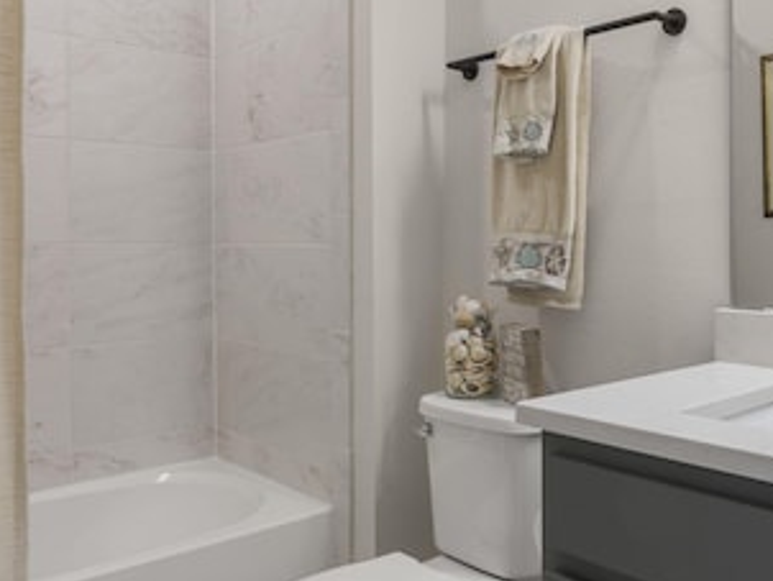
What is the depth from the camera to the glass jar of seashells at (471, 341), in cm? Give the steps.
Edges: (469, 296), (468, 399)
Physical size parallel to the image plane ~ 23.2 cm
Size in pixels = sqrt((469 - 468)**2 + (399 - 296)**2) = 103 px
Focal length ~ 780 px
Depth = focal length * physical size / size in pixels = 780 * 23.2 / 103 = 175.7 cm
